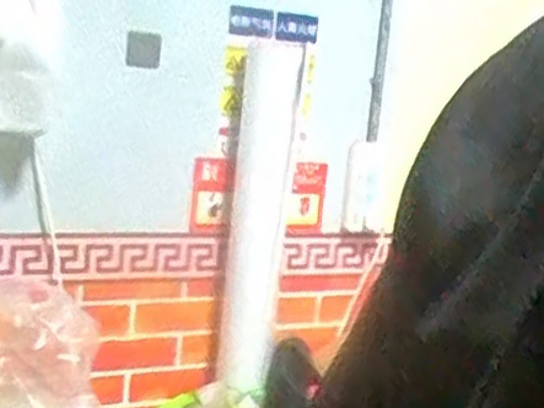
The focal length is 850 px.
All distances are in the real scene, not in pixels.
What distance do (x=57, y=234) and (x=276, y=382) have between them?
1.634 feet

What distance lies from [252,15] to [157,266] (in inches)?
19.09

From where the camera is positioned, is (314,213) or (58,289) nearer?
(58,289)

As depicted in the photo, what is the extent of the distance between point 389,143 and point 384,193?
0.106 metres

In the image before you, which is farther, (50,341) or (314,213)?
(314,213)

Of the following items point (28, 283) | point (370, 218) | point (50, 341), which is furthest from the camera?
point (370, 218)

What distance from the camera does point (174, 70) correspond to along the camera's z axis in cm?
157.2

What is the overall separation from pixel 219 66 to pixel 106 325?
20.85 inches

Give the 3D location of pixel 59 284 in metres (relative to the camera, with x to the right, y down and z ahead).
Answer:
(-0.368, 0.139, 1.465)

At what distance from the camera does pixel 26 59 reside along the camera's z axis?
46.18 inches

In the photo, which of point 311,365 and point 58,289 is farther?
point 311,365

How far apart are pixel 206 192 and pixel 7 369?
0.471 metres

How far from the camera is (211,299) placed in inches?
62.82

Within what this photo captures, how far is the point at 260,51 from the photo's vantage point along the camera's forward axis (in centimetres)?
153.7

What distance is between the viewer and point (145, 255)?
152.2 cm

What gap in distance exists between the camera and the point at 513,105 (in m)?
0.266

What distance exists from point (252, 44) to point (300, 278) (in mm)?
459

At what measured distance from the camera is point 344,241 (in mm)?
1716

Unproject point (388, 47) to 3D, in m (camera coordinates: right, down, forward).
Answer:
(0.240, -0.322, 1.743)

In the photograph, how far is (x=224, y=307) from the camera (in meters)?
1.599

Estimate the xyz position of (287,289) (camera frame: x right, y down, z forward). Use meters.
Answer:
(0.031, 0.164, 1.628)

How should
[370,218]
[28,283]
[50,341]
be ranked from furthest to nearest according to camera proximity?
[370,218] > [28,283] > [50,341]

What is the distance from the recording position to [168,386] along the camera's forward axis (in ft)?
5.358
